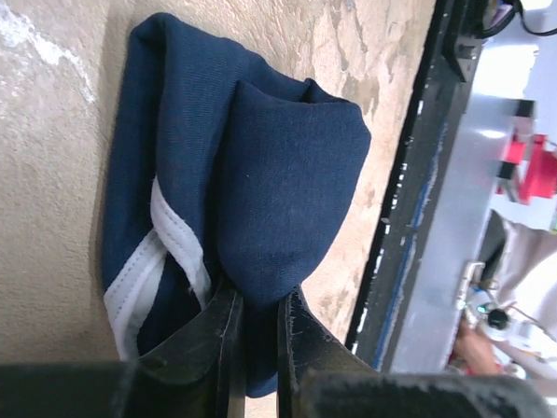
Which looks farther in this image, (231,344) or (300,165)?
(300,165)

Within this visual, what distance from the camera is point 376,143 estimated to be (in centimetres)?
24.5

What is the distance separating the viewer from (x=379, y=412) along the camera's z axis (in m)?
0.031

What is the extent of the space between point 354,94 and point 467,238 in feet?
1.583

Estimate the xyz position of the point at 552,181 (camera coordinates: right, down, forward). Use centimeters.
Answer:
(59.1, -5.9, 85.1)

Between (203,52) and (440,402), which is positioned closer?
(440,402)

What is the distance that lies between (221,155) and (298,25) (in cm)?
6.9

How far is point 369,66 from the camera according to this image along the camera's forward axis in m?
0.211

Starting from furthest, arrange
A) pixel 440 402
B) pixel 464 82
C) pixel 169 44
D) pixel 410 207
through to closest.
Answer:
pixel 464 82 > pixel 410 207 > pixel 169 44 > pixel 440 402

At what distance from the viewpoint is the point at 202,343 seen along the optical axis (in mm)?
82

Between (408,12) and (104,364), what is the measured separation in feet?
0.843

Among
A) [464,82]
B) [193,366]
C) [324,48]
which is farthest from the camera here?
[464,82]

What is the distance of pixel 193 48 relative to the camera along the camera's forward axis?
100 millimetres

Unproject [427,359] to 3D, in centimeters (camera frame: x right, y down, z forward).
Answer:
(21.5, 21.6, 56.8)

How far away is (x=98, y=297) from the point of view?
10.8 cm

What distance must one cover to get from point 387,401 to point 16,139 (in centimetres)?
8.7

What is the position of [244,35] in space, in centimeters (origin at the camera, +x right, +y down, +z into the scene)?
(-1.1, -5.6, 13.1)

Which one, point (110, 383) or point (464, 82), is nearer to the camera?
point (110, 383)

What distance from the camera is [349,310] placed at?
10.86 inches

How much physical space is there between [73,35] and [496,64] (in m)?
0.494

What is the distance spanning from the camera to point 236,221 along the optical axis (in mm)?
114

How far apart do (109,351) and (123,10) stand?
91 mm

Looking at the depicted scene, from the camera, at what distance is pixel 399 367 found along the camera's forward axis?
0.419 meters
